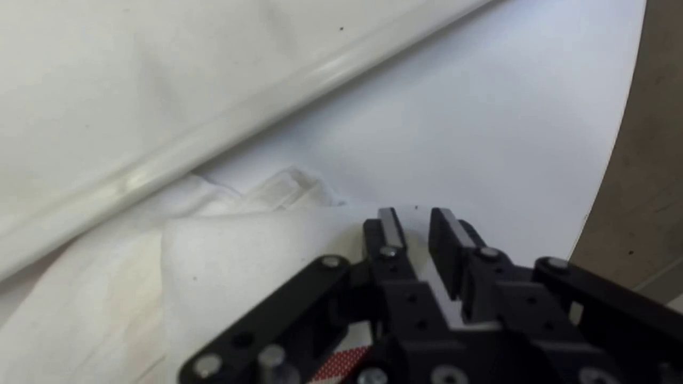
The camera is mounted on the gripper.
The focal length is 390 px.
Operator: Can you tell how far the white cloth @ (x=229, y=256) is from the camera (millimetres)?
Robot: approx. 172 millimetres
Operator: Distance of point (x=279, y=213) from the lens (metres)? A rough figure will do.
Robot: approx. 0.18 metres
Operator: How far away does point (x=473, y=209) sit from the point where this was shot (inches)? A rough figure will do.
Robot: approx. 8 inches
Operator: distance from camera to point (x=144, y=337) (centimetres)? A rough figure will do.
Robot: approx. 18 centimetres
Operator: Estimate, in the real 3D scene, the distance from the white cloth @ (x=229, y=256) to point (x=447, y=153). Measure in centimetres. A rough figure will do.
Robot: approx. 12 centimetres
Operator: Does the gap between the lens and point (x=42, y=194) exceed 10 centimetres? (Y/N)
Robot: Y
